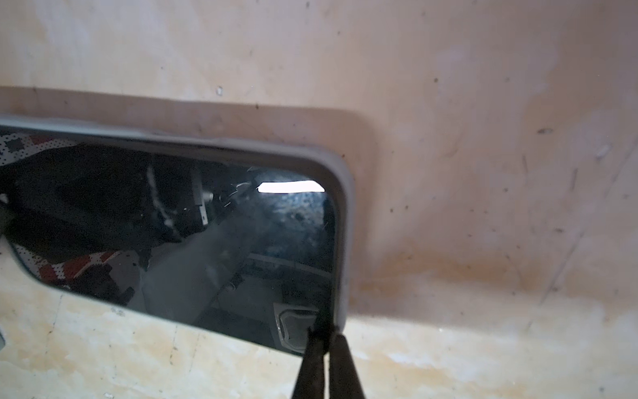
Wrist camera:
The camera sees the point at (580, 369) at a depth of 9 centimetres.
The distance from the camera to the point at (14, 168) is 10 centimetres.
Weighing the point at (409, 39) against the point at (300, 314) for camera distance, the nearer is the point at (409, 39).
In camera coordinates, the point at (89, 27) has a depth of 8 centimetres.
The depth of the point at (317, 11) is 7 centimetres.
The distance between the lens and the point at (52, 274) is 12 centimetres.
